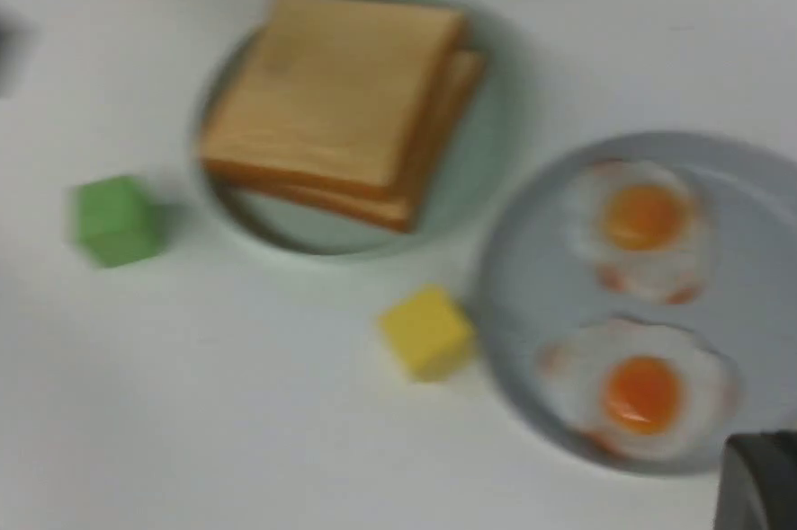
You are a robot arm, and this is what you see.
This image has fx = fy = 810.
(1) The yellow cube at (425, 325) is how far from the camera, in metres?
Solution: 0.389 metres from the camera.
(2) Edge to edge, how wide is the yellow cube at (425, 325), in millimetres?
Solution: About 37 millimetres.
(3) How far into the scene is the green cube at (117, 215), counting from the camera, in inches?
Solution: 17.1 inches.
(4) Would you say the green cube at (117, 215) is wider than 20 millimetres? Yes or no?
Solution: yes
